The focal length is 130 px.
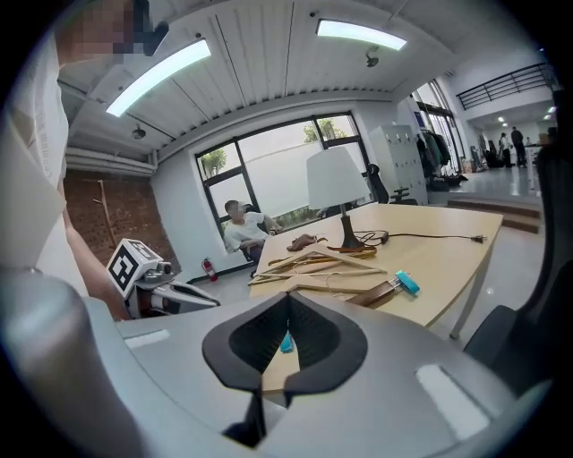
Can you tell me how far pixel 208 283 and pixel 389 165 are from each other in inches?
159.96

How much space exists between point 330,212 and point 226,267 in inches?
87.29

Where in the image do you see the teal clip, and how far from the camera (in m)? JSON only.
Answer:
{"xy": [407, 284], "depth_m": 0.212}

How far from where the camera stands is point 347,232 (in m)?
0.465

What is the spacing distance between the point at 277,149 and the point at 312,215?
1.481 m

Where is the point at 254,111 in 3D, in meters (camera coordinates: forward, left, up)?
(1.899, 0.604, 1.996)

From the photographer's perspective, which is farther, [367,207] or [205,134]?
[205,134]

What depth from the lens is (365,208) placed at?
99.8cm

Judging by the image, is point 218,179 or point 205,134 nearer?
point 205,134

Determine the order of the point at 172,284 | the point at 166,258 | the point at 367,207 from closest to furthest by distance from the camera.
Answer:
the point at 172,284
the point at 367,207
the point at 166,258

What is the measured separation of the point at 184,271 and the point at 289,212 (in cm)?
262.5

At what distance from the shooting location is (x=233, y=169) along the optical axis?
2.429 meters

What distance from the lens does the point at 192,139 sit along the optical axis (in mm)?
1906

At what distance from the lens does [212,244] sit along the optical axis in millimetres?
2408

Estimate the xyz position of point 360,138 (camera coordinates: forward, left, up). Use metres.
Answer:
(2.437, -1.540, 1.906)

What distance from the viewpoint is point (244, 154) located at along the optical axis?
7.922ft

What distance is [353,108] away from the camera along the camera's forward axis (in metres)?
2.191

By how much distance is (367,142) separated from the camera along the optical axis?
2.307 m
